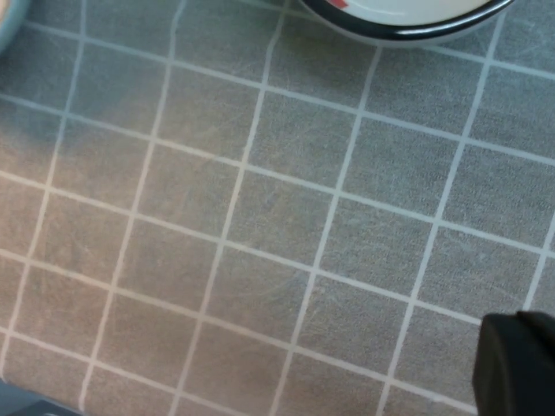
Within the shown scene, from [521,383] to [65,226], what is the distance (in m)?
0.253

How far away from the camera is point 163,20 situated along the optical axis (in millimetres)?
265

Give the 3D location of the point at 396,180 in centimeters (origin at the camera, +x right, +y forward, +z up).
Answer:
(5.6, 24.1, 1.3)

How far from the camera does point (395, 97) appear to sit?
240mm

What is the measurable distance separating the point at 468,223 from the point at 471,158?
1.18 inches

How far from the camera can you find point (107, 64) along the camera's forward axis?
27.3cm

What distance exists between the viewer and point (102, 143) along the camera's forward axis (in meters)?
0.274

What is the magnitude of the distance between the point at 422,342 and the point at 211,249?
11.1cm

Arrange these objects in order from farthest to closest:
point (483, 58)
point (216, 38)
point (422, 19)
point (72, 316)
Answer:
1. point (72, 316)
2. point (216, 38)
3. point (483, 58)
4. point (422, 19)

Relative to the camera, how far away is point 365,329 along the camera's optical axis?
0.245 meters

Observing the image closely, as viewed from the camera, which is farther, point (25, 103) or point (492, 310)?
point (25, 103)

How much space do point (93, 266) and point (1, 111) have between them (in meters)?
0.094

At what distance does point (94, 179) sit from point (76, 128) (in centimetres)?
2.7

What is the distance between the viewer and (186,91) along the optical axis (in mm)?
263

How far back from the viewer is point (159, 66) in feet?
0.873

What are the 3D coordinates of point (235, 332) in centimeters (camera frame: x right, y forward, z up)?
(-2.1, 26.0, -6.1)

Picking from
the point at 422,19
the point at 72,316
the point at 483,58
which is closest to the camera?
the point at 422,19

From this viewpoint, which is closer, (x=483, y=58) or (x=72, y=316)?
(x=483, y=58)

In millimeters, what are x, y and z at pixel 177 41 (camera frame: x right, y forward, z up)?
(-48, 264, 81)

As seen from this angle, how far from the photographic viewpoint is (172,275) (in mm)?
267

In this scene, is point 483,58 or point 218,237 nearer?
point 483,58

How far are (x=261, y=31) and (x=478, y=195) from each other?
0.128 meters

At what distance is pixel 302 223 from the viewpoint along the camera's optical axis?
0.824 ft
